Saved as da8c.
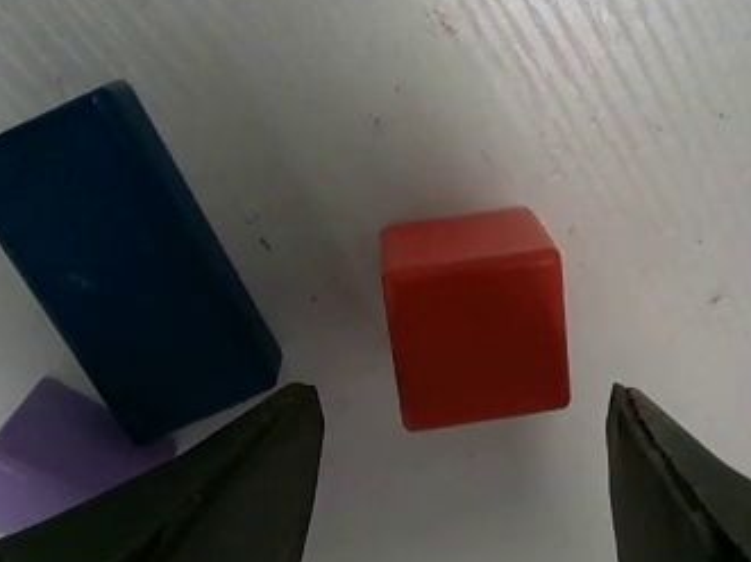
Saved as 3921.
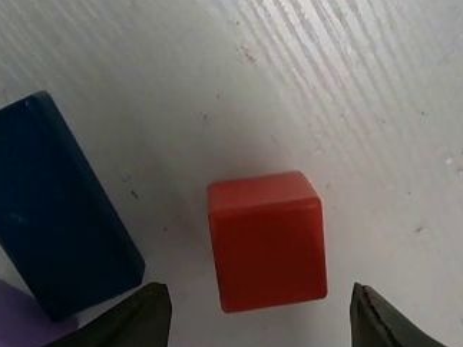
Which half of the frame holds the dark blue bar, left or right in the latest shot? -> left
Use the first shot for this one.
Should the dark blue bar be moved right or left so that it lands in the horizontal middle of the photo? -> right
